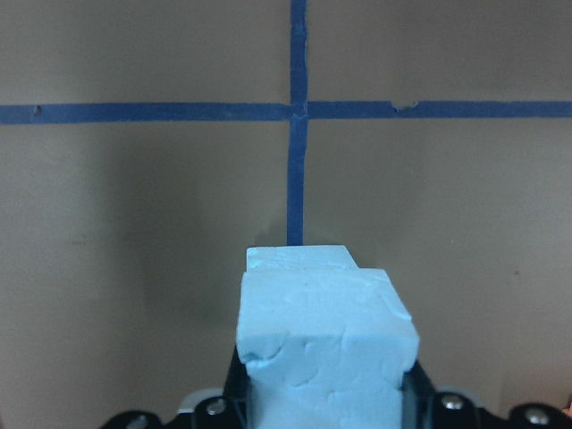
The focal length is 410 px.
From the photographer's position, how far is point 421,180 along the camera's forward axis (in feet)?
0.827

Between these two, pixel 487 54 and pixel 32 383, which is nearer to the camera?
pixel 487 54

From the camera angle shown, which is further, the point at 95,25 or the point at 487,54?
the point at 487,54

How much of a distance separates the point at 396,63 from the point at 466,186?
8.8 cm

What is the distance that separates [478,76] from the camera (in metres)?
0.238

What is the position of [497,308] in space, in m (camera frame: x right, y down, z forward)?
(0.144, 0.064, 0.285)

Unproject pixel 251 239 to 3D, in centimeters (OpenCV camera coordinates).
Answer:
(-2.2, 1.4, 24.9)

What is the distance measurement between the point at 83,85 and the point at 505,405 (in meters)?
0.355

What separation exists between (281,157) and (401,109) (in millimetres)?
74

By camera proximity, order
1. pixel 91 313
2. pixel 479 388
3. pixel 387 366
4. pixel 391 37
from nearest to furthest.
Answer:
pixel 387 366
pixel 391 37
pixel 91 313
pixel 479 388

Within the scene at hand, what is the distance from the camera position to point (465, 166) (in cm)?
25.3

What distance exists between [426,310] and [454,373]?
0.058 meters

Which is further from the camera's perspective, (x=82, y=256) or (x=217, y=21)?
(x=82, y=256)

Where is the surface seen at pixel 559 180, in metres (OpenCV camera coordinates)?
(0.173, -0.022, 0.264)

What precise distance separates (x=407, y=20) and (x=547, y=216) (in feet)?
0.511

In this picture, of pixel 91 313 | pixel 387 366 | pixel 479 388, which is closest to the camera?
pixel 387 366

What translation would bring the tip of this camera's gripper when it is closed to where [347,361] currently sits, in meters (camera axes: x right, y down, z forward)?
(0.007, -0.010, -0.024)

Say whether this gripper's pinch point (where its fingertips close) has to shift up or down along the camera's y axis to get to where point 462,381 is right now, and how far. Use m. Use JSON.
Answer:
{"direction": "down", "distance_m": 0.062}

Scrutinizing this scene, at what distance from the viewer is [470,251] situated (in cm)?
27.0

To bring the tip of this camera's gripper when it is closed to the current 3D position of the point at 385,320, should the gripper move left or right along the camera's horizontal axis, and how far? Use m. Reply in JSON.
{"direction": "right", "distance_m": 0.020}

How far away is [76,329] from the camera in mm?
252

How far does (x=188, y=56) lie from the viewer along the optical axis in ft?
0.712

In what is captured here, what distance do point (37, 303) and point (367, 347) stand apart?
8.12 inches

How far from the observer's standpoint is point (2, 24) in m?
0.203

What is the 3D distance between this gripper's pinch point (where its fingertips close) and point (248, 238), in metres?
0.106

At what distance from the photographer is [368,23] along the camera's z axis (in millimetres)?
223

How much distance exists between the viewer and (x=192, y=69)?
0.718ft
